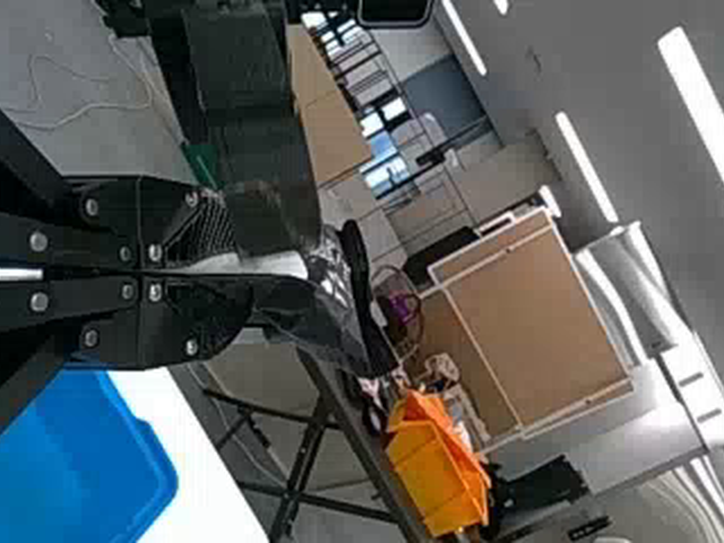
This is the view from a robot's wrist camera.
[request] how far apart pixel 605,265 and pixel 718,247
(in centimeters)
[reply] Just about 83 cm.
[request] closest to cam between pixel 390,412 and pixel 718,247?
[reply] Going with pixel 390,412.
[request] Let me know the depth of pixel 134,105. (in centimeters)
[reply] Around 289 cm.
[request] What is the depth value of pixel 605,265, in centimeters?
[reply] 381 cm from the camera.
